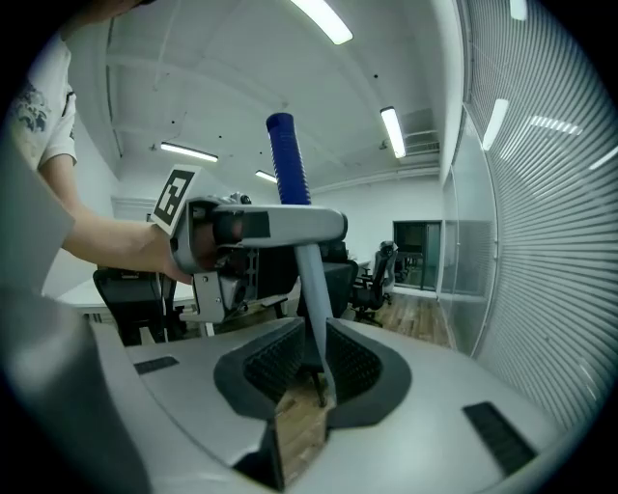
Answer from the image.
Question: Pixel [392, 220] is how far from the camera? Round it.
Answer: 3.6 m

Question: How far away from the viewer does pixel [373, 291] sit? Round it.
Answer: 1.8 m

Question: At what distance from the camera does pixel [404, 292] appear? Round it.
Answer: 3.5 m

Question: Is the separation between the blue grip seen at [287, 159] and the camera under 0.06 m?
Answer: No

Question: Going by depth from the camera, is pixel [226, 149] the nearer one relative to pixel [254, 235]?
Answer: No

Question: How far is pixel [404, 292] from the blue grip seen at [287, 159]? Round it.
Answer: 4.4 m

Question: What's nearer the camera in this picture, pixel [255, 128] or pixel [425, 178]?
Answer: Pixel [255, 128]

